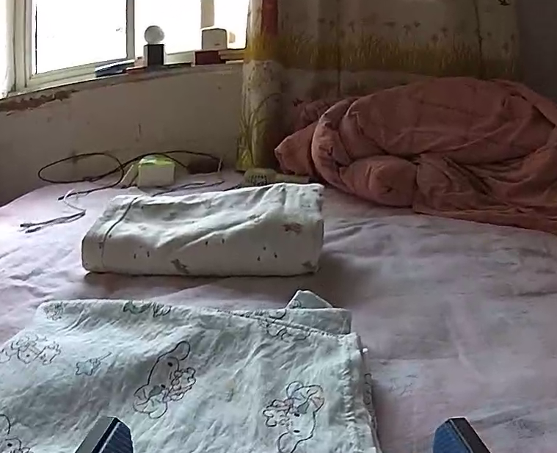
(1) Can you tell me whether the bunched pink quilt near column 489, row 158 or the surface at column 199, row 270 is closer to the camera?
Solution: The surface at column 199, row 270
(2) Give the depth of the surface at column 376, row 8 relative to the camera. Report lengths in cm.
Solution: About 124.3 centimetres
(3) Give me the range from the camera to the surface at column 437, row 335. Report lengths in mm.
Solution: About 393 millimetres
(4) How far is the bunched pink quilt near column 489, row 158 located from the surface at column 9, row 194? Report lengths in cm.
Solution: About 148.4 centimetres
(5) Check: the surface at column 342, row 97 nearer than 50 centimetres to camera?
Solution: No
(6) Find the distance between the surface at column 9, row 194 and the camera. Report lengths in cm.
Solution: About 139.6 centimetres
